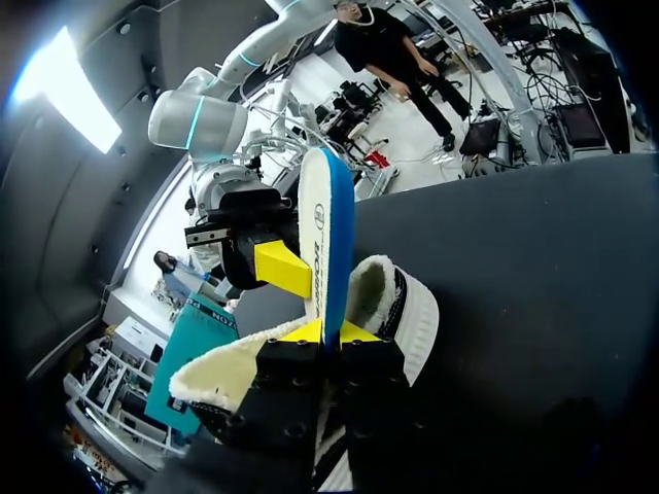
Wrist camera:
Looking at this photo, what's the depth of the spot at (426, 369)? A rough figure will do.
0.12 metres
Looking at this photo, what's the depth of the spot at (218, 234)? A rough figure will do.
0.17 metres
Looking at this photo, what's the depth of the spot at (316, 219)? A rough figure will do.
0.10 metres
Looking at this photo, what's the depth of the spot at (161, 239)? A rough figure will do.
3.53 metres
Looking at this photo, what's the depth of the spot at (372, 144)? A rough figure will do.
3.04 metres
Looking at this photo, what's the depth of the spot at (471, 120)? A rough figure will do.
0.86 metres
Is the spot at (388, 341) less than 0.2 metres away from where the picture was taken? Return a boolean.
true
